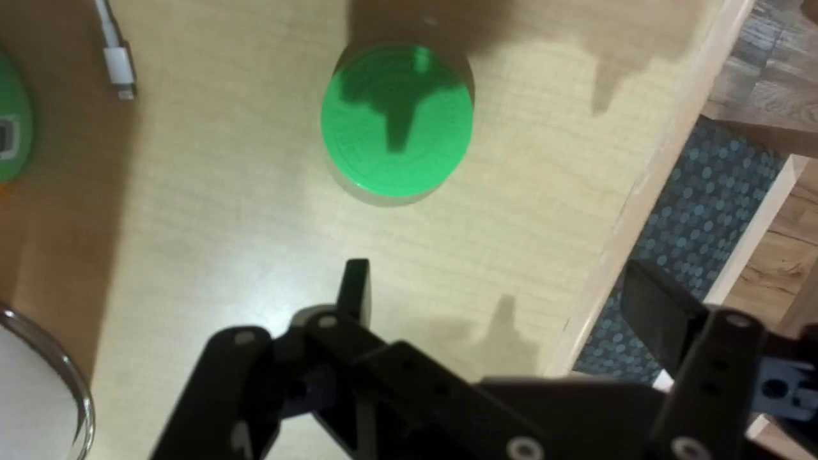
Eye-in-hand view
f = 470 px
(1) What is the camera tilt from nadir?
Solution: 20°
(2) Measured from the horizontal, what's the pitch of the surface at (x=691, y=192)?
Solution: 8°
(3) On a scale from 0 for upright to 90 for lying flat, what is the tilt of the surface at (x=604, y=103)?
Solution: 90°
